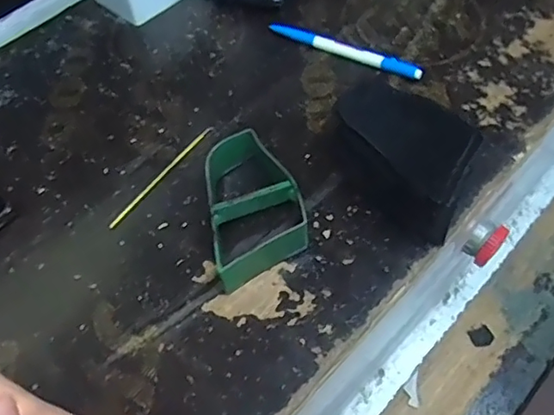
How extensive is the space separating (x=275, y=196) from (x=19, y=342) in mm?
178

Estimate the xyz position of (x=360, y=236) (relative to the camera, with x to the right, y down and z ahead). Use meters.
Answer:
(0.054, 0.019, 0.368)

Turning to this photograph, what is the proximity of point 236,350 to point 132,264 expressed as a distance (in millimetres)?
94

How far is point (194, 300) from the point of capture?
0.351 m

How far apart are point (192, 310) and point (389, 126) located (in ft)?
0.551

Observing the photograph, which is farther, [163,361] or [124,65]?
[124,65]

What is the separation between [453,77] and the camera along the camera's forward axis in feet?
1.458

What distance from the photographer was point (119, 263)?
0.372m

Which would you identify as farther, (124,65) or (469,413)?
(469,413)

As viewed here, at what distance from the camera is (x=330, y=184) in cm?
39.3

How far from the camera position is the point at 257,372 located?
322mm

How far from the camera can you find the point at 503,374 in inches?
23.50

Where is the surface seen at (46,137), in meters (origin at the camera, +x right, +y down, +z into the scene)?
(-0.180, -0.055, 0.441)

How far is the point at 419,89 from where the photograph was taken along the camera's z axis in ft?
1.437

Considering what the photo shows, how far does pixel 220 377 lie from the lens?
0.322 meters

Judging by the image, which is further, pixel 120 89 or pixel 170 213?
pixel 120 89

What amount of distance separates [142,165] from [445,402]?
1.302ft

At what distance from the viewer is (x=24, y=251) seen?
38.2 cm

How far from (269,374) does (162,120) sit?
221 millimetres

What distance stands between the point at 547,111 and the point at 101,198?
33.4 cm

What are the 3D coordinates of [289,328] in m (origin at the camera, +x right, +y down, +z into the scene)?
(0.007, 0.072, 0.336)

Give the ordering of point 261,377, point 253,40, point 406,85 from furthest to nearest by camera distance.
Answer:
point 253,40, point 406,85, point 261,377

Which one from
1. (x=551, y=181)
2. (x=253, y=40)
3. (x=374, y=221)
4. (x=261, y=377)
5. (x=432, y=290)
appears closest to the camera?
(x=261, y=377)
